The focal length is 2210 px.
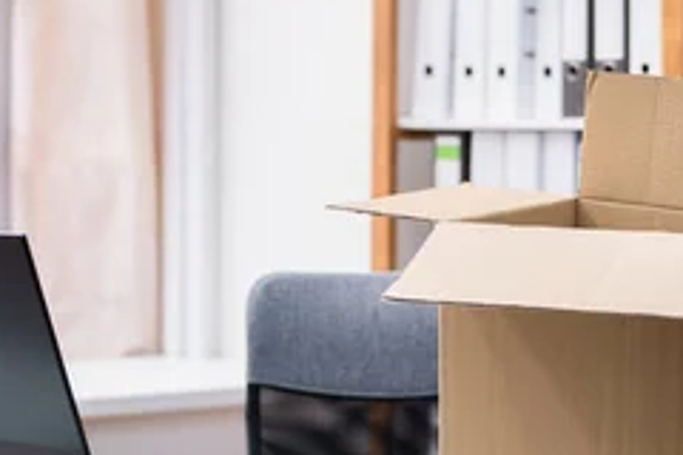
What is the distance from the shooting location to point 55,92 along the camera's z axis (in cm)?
446

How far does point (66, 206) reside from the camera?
4.45 m

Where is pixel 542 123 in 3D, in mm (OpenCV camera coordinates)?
(349, -180, 3826)

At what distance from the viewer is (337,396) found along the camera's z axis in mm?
2816

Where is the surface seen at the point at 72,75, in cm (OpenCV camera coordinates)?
(-54, -31, 446)

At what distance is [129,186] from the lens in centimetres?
449

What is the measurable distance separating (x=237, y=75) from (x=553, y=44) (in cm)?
86

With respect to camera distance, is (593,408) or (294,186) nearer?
(593,408)

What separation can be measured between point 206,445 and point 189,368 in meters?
0.33

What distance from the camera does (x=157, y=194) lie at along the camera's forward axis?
4.60 m

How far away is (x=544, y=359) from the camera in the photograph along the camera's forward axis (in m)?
2.02

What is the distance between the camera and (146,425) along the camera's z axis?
399 cm

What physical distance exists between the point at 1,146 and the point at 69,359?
459 mm

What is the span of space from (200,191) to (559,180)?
939mm

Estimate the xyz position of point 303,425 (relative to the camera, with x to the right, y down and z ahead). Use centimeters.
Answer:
(-5, 25, 284)

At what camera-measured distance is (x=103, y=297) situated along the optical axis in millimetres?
4500

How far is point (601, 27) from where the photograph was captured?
12.4ft

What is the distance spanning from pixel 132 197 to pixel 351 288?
5.67ft

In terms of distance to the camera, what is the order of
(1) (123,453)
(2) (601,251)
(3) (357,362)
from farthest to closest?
(1) (123,453) > (3) (357,362) > (2) (601,251)

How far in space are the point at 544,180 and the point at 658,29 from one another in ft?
1.20

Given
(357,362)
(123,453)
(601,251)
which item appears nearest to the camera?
(601,251)

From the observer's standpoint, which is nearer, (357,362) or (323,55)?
(357,362)
